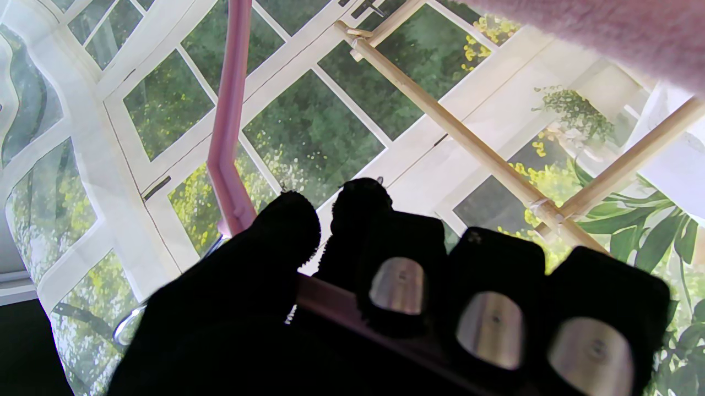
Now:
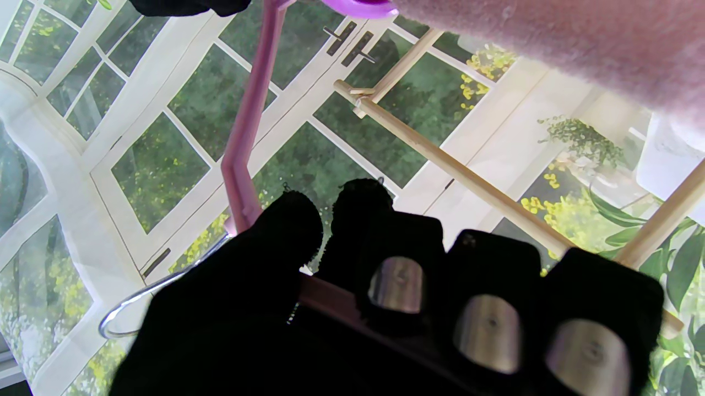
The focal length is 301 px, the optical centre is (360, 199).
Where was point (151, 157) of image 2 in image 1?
[161, 91]
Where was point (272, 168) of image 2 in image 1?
[273, 111]
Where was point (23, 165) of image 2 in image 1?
[42, 88]
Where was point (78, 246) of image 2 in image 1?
[87, 167]
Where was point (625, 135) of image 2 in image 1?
[620, 111]
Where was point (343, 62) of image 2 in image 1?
[353, 14]
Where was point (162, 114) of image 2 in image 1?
[175, 51]
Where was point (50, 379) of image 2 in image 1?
[54, 284]
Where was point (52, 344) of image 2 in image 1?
[58, 252]
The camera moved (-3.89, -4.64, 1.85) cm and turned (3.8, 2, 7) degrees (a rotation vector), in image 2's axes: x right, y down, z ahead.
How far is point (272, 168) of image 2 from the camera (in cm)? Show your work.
Match in image 1: (273, 111)
Lens distortion: small
Corrected for the turn = (273, 111) rotated by (-3.8, -2, -7) degrees = (254, 143)
Parallax in y = 143 - 168 = -25 px
Pixels from centre = 143 - 199 = -56 px
Depth = (focal length * move down - pixels from centre * move ahead) / parallax = (301 * (-4.64) - (-56) * 1.85) / (-25) = (-1396.64 - (-103.6)) / (-25) = -1293.04 / (-25) = 51.7 cm
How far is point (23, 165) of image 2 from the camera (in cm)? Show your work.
Match in image 1: (42, 88)
Lens distortion: too large to triangulate
Estimated depth ~ 66.3 cm
